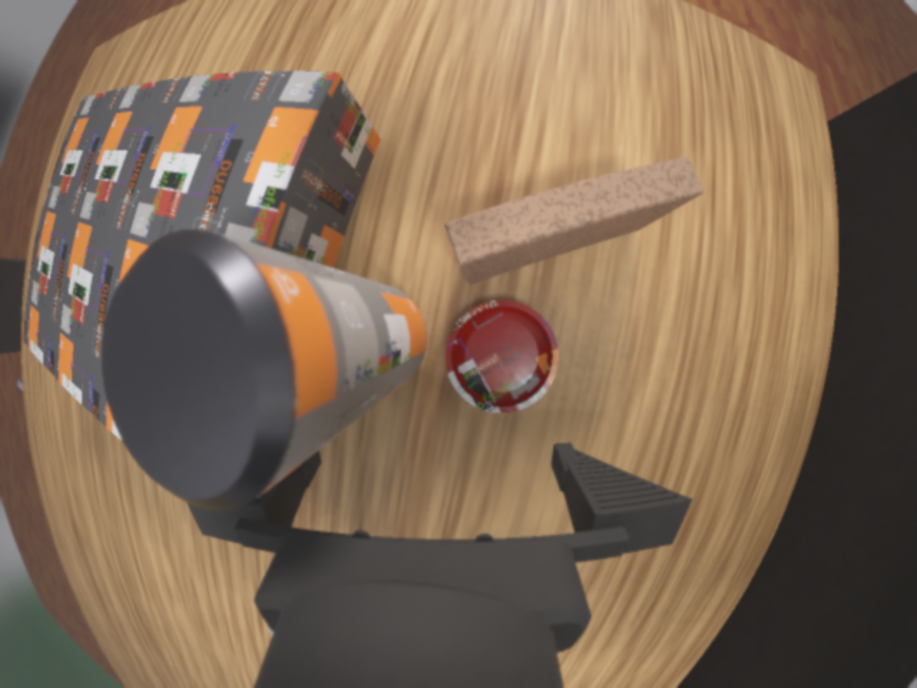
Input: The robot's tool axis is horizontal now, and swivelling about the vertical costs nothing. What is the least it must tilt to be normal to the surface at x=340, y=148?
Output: About 0°.
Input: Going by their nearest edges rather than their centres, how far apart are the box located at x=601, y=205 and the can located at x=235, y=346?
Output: About 26 millimetres.
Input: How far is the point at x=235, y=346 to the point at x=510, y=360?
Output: About 141 millimetres.
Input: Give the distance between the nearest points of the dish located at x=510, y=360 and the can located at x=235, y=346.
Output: About 10 millimetres.
